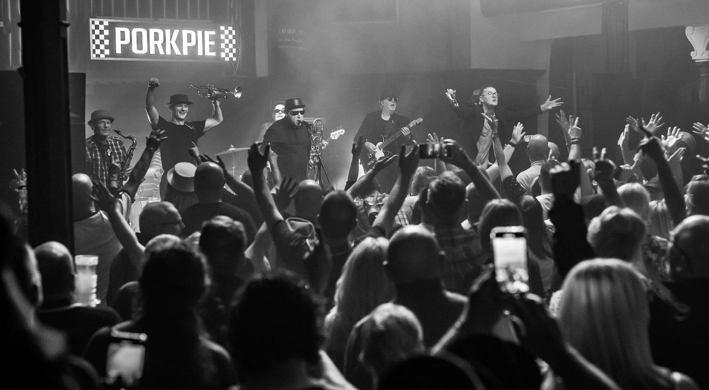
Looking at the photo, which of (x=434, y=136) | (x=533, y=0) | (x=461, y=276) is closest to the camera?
(x=461, y=276)

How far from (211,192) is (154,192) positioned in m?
7.39

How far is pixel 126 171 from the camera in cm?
997

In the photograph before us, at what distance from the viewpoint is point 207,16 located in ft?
43.7

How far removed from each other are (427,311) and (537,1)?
34.8 ft

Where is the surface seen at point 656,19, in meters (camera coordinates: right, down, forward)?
(4.52, -2.63, 12.24)

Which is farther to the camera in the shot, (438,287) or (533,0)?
(533,0)

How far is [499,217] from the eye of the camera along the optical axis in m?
3.50

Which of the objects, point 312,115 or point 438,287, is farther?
point 312,115

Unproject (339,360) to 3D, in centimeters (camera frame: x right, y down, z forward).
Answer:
(-5, 57, 280)

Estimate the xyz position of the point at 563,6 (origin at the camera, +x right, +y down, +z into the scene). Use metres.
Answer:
(3.13, -2.83, 12.27)

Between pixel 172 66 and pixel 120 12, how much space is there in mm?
1138

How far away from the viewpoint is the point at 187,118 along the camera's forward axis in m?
13.1

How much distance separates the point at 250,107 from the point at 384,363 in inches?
458

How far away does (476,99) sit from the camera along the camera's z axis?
40.9 ft

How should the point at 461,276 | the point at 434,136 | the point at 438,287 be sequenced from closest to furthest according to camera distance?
the point at 438,287 → the point at 461,276 → the point at 434,136

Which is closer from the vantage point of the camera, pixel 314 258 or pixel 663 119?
pixel 314 258

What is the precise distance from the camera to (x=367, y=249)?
2.86 m

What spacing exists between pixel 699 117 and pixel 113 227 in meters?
10.2

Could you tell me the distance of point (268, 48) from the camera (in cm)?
1371

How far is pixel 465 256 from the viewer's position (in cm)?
342

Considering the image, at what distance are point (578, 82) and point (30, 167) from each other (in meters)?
7.54

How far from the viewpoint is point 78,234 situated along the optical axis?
4.50 meters
